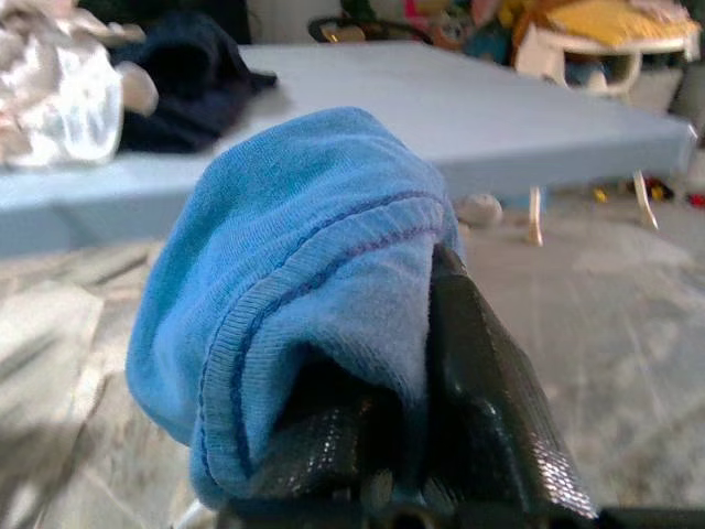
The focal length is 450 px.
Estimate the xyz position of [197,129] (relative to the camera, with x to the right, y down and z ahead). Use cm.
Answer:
(-13.4, -11.1, 38.1)

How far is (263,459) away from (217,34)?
0.50 meters

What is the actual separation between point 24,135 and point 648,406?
50.26 inches

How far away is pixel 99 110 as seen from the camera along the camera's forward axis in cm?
35.9

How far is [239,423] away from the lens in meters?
0.06

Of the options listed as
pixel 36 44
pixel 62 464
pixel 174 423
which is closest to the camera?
pixel 174 423

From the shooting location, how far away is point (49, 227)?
0.31 metres

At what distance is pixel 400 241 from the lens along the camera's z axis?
74 mm

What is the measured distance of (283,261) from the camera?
0.221 feet

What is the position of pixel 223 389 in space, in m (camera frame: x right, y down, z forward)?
(-0.018, 0.018, 0.063)

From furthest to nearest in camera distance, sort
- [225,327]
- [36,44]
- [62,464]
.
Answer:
[62,464]
[36,44]
[225,327]

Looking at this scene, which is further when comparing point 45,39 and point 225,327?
point 45,39

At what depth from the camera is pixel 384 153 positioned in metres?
0.10

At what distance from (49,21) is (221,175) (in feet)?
1.70

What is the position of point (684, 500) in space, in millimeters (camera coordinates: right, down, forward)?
(645, 471, 878)

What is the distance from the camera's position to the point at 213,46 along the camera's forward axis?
1.476 ft

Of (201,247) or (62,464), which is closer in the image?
(201,247)

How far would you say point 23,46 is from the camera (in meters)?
0.46

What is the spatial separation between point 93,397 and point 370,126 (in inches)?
48.95

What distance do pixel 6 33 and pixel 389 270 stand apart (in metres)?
0.57

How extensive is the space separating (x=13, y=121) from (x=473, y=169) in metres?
0.38

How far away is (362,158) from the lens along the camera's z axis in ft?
0.30

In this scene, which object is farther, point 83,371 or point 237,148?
point 83,371
